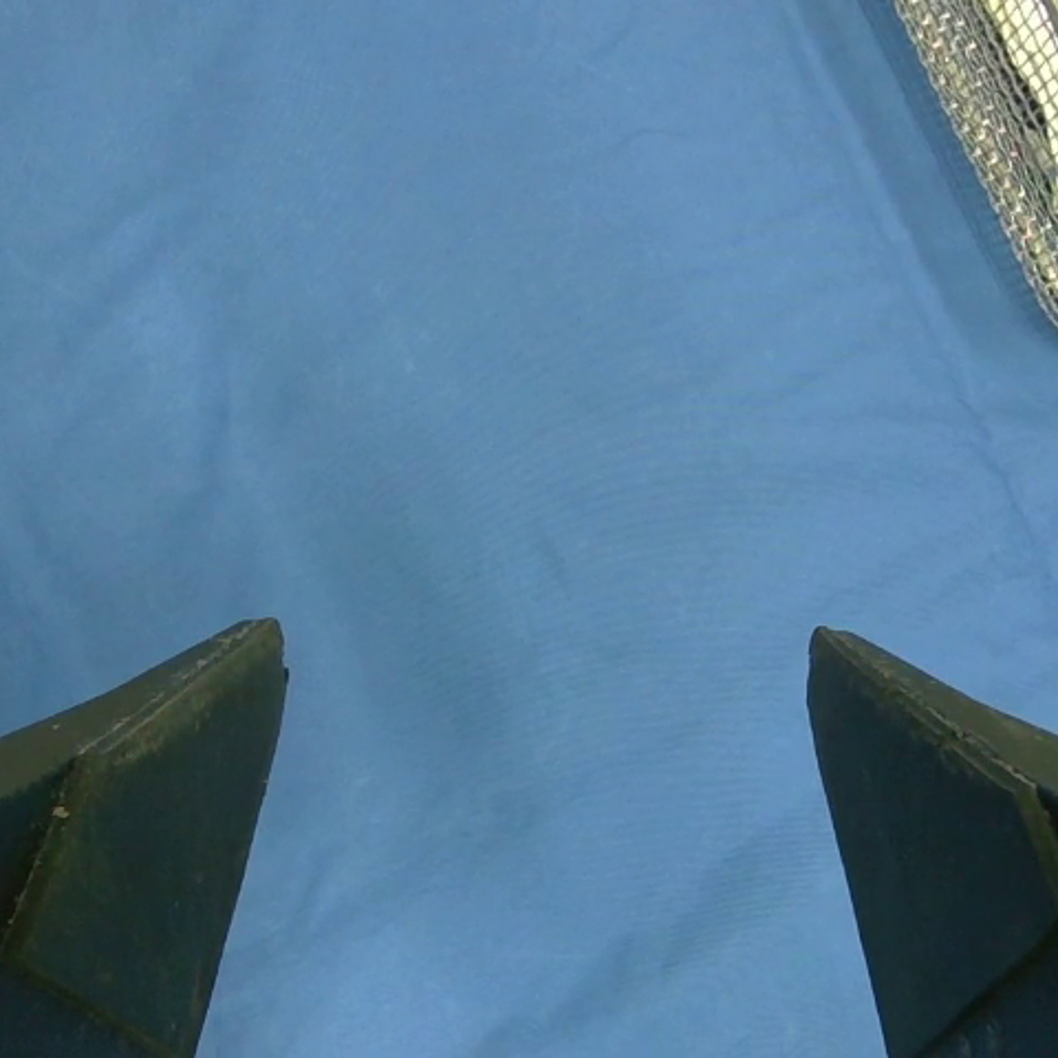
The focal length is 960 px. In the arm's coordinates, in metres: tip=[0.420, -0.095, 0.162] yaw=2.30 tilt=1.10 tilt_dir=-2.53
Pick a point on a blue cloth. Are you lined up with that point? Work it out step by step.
Blue cloth: at (446, 329)
Going straight down, the gripper lands at: (447, 691)
Offset right in the image: about -0.004 m
Offset up in the image: about 0.111 m
Image right, in the arm's axes = (cos(yaw), sin(yaw)) = (cos(2.30), sin(2.30)) = (-0.666, 0.746)
Image up, in the arm's axes = (-sin(yaw), cos(yaw)) = (-0.746, -0.666)
Move = offset right * image right + offset up * image up = -0.004 * (-0.666, 0.746) + 0.111 * (-0.746, -0.666) = (-0.080, -0.077) m
New position = tip + move = (0.420, -0.095) + (-0.080, -0.077) = (0.340, -0.172) m
Length of the move = sqrt((-0.080)^2 + (-0.077)^2) = 0.111 m
Lined up (within 0.02 m)? 0.111 >= 0.02, so no
